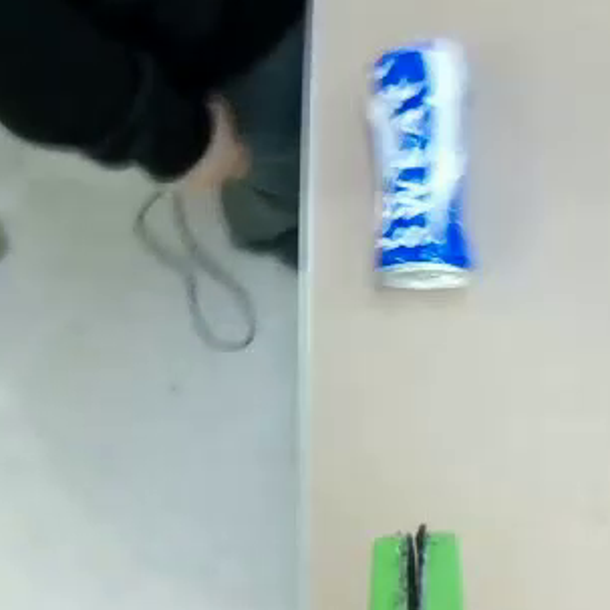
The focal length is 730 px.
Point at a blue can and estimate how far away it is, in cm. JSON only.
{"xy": [419, 81], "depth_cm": 36.4}
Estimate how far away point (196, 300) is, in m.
1.332
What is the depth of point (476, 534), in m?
0.413
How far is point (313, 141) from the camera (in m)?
0.417
